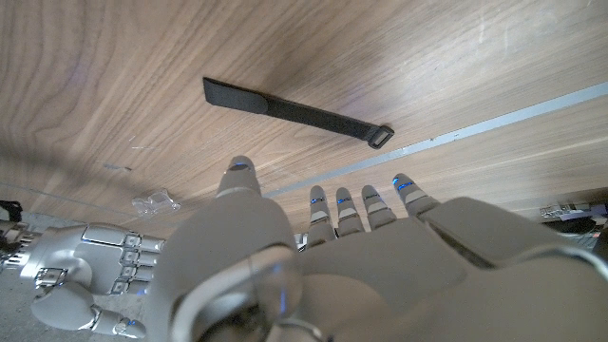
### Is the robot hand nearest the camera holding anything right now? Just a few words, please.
Nothing that can be seen

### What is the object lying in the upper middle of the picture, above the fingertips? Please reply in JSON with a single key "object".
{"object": "black strap with a buckle"}

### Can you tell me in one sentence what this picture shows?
Two grey robotic hands are at a wood-grain table with a black buckled strap and a small piece of clear plastic lying on it.

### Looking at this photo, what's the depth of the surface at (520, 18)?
14 cm

